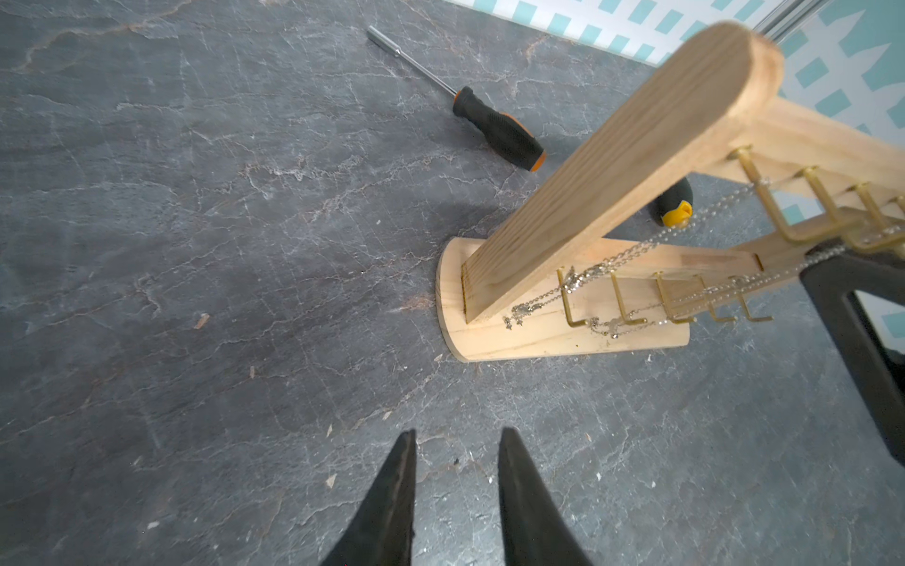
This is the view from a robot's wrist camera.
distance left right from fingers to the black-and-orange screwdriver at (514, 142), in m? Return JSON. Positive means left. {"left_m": -0.052}
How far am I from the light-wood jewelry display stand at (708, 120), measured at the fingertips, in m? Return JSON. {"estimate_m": 0.108}
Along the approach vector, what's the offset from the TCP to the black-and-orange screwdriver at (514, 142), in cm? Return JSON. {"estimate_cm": 24.4}
